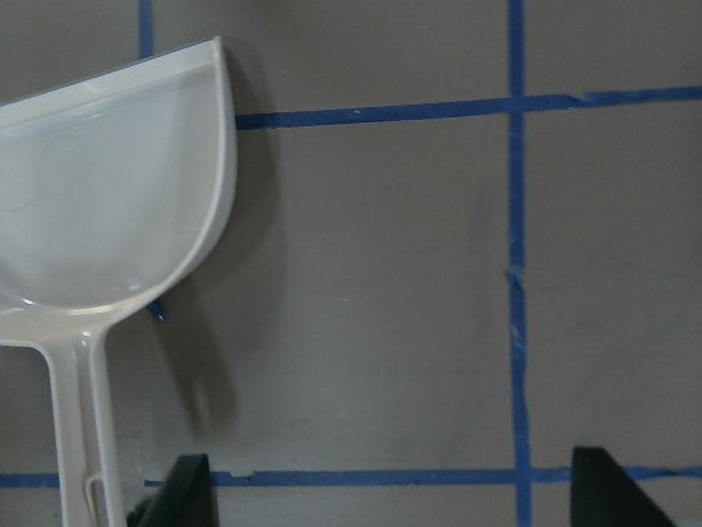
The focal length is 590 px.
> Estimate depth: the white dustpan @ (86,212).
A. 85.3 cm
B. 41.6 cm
B
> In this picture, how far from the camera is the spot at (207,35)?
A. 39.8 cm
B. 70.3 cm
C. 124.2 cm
A
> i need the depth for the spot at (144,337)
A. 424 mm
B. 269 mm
A
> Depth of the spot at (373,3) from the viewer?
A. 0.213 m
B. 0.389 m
B
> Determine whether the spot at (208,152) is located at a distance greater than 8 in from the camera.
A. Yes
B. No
A
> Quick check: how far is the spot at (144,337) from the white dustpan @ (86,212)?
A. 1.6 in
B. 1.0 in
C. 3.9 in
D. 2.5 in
C
